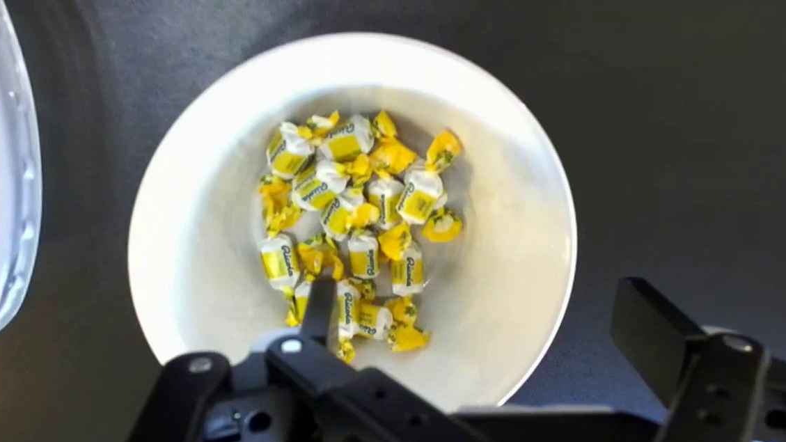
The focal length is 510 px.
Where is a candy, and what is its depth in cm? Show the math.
Location: (363, 254)
Opposite edges: (363, 234), (363, 278)
Apparent size = 278 - 234 = 44 px
Real size ≈ 2.2 cm
Distance from the camera = focal length × real size / apparent size = 510 × 2.2 / 44 = 25.5 cm
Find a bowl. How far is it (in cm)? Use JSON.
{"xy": [505, 222], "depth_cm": 21.6}
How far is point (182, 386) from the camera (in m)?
0.100
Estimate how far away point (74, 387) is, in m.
0.276
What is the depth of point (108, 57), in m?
0.226
